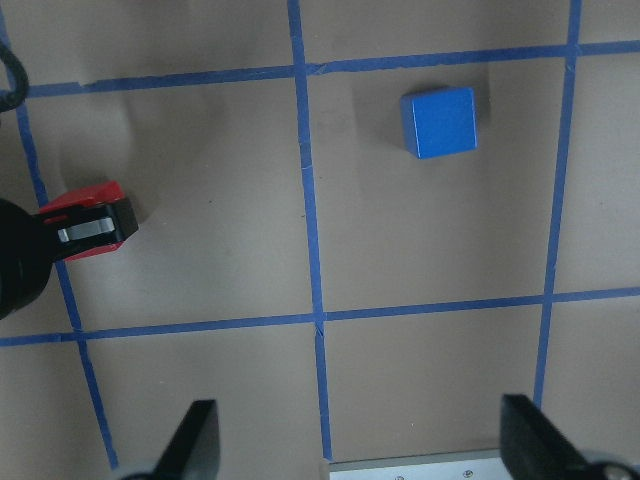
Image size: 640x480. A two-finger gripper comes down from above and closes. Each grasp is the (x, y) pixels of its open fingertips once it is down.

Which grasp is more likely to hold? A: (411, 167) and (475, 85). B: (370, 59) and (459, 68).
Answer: A

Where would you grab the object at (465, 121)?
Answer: [[427, 66], [442, 171]]

